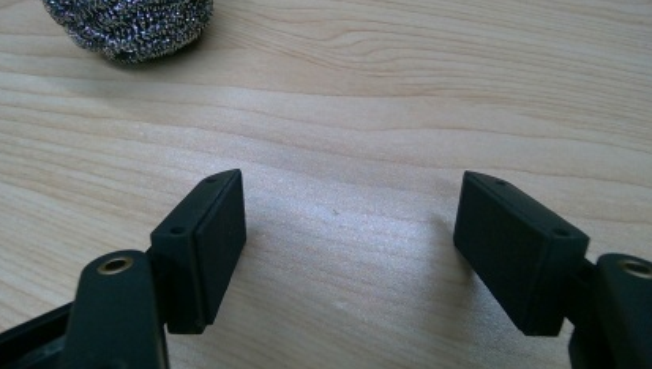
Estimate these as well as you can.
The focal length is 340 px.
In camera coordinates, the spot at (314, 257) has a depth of 0.109 m.
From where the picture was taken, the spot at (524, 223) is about 0.069 m away.
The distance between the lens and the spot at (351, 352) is 0.097 m.
